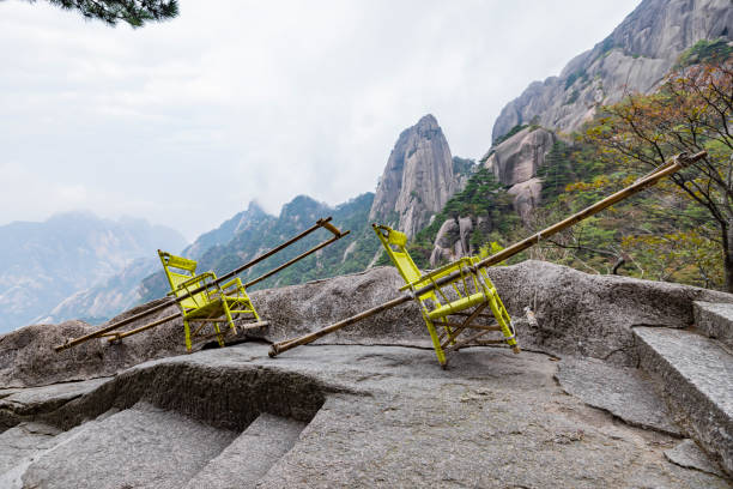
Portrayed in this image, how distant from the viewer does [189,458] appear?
2.72 meters

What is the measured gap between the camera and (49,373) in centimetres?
534

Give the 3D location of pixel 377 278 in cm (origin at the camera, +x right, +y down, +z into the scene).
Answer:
(19, 58, 517)

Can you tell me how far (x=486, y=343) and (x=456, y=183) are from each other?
255ft

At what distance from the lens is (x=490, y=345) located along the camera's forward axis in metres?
3.52

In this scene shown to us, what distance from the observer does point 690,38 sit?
45.1 meters

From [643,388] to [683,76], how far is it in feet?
27.9

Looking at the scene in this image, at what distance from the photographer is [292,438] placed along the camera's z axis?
2535 millimetres

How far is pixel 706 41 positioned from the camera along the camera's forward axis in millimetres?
27484

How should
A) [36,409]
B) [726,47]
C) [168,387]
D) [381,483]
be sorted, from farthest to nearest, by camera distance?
[726,47]
[36,409]
[168,387]
[381,483]

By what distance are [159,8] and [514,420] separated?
7816 millimetres

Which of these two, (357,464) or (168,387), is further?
(168,387)

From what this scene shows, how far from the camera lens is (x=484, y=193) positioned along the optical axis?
1364 inches

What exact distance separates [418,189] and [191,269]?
70.2 m

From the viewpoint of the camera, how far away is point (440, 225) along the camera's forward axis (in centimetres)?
3928

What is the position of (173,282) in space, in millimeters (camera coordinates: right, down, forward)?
(-3446, 672, 5398)

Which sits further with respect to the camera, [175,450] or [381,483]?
[175,450]

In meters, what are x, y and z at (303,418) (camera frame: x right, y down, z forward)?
(-0.56, 1.56, 2.71)

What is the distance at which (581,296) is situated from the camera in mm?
3400

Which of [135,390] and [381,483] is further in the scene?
[135,390]

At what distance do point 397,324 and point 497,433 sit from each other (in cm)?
244

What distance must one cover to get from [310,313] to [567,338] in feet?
12.0

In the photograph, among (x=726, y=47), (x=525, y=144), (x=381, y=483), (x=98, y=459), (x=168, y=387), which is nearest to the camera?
(x=381, y=483)
